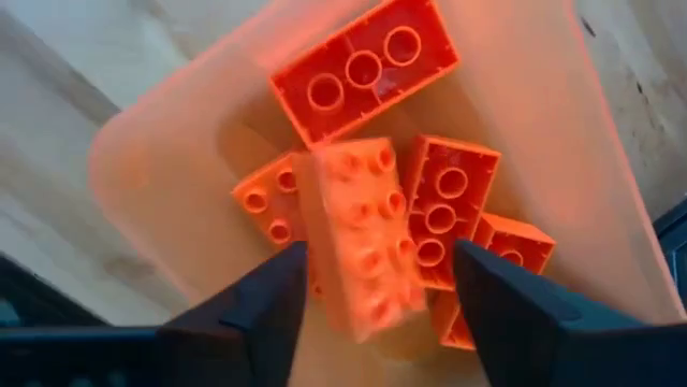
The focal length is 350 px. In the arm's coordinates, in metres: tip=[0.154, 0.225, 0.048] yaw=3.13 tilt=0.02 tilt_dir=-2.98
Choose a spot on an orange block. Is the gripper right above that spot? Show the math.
Orange block: pixel (363, 242)
Where the gripper would land: (381, 245)
Gap right in the image ≈ -0.006 m
Gap up in the image ≈ 0.002 m
Image right, in the arm's axes = (cos(yaw), sin(yaw)) = (cos(3.13), sin(3.13)) = (-1.000, 0.012)
Image up, in the arm's axes = (-sin(yaw), cos(yaw)) = (-0.012, -1.000)
Move = gap right · image right + gap up · image up = -0.006 · (-1.000, 0.012) + 0.002 · (-0.012, -1.000) = (0.006, -0.002) m
Goal = tip + move = (0.154, 0.225) + (0.006, -0.002) = (0.160, 0.223) m
Length of the move = √(0.006² + (-0.002)²) = 0.006 m
Lined up (within 0.02 m)? 0.006 < 0.02, so yes
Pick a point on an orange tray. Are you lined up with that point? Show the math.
Orange tray: pixel (558, 140)
Where the gripper would land: (381, 245)
Gap right in the image ≈ 0.090 m
Gap up in the image ≈ 0.023 m
Image right, in the arm's axes = (cos(yaw), sin(yaw)) = (cos(3.13), sin(3.13)) = (-1.000, 0.012)
Image up, in the arm's axes = (-sin(yaw), cos(yaw)) = (-0.012, -1.000)
Move = gap right · image right + gap up · image up = 0.090 · (-1.000, 0.012) + 0.023 · (-0.012, -1.000) = (-0.090, -0.022) m
Goal = tip + move = (0.154, 0.225) + (-0.090, -0.022) = (0.064, 0.203) m
Length of the move = √((-0.090)² + (-0.022)²) = 0.093 m
Lined up (within 0.02 m)? 0.093 ≥ 0.02, so no
